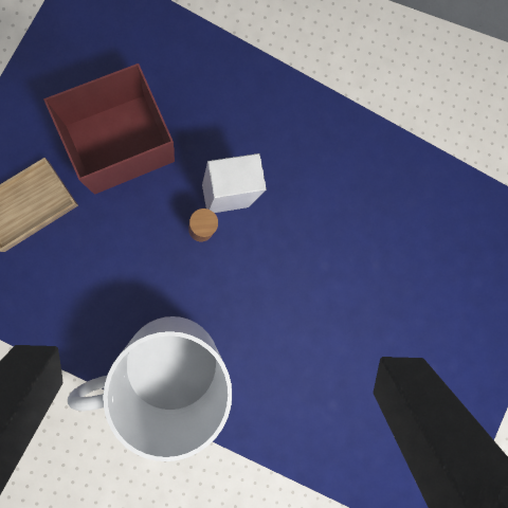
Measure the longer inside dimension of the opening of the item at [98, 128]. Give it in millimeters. 82 mm.
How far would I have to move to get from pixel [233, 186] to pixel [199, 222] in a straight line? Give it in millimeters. 50 mm.
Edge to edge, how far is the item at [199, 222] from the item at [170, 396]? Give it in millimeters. 77 mm.
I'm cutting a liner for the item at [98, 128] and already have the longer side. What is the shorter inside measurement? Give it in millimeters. 71 mm.
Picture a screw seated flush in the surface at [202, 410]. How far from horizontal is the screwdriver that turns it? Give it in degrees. 0°.
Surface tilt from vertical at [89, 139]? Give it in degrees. 90°.
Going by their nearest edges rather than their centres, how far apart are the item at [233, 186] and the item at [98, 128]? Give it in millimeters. 36 mm.
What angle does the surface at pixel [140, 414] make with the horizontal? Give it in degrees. 90°.
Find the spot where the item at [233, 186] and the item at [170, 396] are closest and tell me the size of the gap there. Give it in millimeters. 106 mm.
